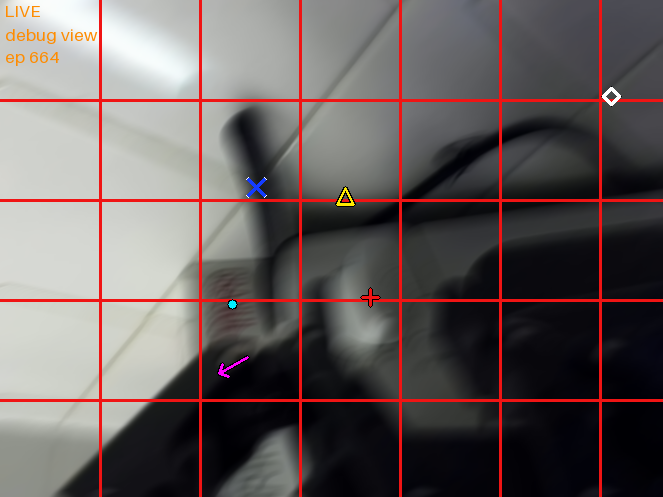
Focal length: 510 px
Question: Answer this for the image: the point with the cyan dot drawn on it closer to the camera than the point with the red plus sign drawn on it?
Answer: no

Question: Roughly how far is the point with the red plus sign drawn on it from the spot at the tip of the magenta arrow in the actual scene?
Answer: 9.6 cm

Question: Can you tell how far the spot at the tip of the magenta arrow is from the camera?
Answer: 10.9 cm

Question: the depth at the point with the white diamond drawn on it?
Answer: 24.1 cm

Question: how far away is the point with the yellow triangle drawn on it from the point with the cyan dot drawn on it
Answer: 7.8 cm

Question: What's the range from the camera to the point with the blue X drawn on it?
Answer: 21.0 cm

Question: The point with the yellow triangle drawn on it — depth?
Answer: 24.9 cm

